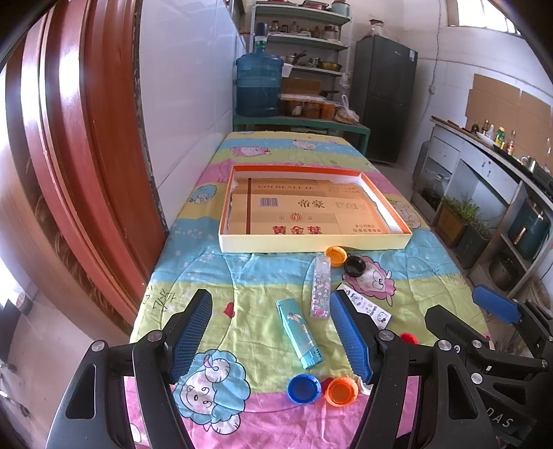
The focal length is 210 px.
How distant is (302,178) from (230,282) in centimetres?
30.7

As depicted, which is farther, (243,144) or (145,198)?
(243,144)

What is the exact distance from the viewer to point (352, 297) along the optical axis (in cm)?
23.4

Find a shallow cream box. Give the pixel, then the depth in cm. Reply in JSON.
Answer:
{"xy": [311, 242], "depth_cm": 28.7}

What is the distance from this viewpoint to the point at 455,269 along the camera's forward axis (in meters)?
0.282

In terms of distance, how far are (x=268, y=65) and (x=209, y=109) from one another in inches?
26.43

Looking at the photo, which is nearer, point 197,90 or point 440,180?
point 197,90

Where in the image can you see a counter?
[484, 166]

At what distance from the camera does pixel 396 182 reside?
1818mm

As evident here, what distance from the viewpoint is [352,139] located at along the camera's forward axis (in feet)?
7.104

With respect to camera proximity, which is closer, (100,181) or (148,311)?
(100,181)

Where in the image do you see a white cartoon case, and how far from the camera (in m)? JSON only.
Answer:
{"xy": [368, 306], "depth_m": 0.224}

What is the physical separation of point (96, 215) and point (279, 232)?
0.257 meters

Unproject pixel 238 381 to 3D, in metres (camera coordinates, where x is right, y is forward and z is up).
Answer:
(-0.033, 0.166, -0.137)

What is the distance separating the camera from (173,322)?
8.2 centimetres

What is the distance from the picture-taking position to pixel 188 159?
392 mm

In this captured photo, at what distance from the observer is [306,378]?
0.540 feet

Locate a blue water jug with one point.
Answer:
(258,86)

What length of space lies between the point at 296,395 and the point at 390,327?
0.137 meters

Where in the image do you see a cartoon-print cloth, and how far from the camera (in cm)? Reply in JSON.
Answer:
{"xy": [277, 145], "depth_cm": 67.1}

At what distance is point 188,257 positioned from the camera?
279 mm

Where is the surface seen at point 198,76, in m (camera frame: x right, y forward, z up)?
(-0.174, 0.372, 0.375)

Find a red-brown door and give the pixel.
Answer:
(80,155)
